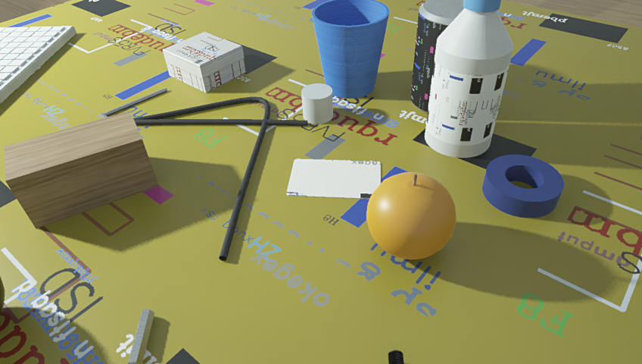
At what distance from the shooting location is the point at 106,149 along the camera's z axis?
39.7 centimetres

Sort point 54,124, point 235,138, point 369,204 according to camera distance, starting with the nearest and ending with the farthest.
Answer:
point 369,204
point 235,138
point 54,124

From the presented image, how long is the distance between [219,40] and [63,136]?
25.6 centimetres

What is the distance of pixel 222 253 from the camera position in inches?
14.45

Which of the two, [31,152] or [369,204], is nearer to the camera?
[369,204]

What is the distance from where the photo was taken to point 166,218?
0.410 meters

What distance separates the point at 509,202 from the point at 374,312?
15.4 cm

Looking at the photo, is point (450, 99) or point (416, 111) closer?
point (450, 99)

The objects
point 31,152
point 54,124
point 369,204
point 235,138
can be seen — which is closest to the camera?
point 369,204

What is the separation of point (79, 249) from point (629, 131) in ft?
1.771

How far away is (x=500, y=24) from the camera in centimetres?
39.1

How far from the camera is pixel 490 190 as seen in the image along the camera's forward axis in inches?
15.76

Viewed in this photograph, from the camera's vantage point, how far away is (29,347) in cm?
31.8

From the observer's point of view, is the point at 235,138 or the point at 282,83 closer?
the point at 235,138

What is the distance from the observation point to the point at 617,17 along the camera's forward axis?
2253mm

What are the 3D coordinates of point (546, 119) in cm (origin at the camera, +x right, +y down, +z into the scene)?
(24.4, -6.8, 50.1)

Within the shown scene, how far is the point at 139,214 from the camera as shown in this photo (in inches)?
16.30

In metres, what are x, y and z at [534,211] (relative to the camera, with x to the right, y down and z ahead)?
(0.178, 0.024, 0.386)

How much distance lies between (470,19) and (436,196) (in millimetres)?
163

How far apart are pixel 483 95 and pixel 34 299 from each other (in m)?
0.402

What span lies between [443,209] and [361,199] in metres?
0.102

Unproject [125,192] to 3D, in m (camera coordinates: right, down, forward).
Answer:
(-0.182, 0.010, 0.430)

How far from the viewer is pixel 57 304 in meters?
0.345
